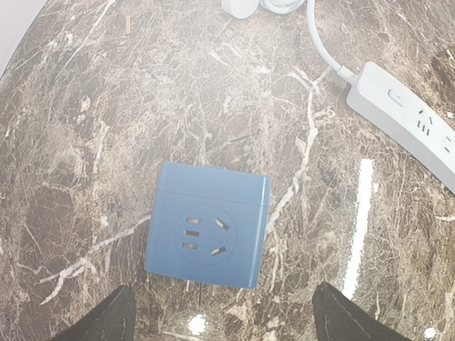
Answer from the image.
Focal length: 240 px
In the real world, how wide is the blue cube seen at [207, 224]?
Around 5.8 centimeters
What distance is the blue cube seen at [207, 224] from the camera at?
Around 11.8 centimeters
